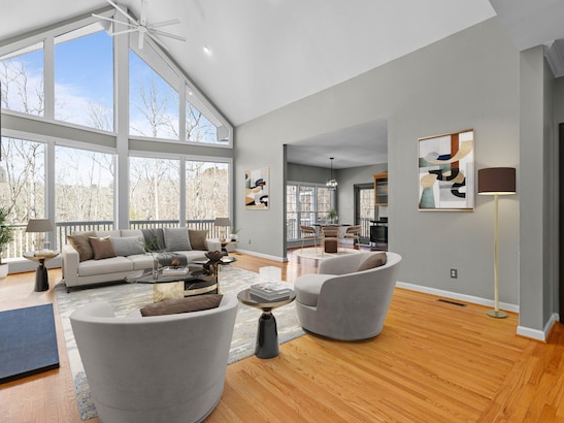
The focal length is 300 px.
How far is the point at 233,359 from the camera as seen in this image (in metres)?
2.42

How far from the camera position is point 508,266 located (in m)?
3.50

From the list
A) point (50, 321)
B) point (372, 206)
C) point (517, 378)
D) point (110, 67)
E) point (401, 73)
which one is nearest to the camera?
point (517, 378)

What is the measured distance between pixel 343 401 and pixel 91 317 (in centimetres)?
154

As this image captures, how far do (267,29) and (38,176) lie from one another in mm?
5100

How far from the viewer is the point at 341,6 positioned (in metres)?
4.18

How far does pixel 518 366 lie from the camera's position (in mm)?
2325

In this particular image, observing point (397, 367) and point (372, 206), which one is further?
point (372, 206)

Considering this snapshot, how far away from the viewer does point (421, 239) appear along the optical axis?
427 centimetres

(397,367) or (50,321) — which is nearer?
(397,367)

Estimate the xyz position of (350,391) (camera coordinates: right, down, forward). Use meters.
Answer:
(0.45, 1.19, 2.01)

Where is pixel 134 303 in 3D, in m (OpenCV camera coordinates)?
(-1.83, 1.15, 3.78)

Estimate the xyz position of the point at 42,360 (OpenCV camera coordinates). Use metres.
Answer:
(-1.88, 1.17, 2.39)

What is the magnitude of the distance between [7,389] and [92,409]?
29.7 inches

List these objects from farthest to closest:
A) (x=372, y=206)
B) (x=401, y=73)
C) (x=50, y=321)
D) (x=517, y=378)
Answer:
(x=372, y=206), (x=401, y=73), (x=50, y=321), (x=517, y=378)

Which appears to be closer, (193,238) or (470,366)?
(470,366)

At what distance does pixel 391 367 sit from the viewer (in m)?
2.29

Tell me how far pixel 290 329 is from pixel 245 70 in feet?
17.5

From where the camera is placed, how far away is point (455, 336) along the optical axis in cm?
283

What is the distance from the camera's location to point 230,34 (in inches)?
224

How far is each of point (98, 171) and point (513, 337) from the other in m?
7.52

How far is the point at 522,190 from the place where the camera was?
9.44ft

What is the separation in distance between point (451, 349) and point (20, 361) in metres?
3.50
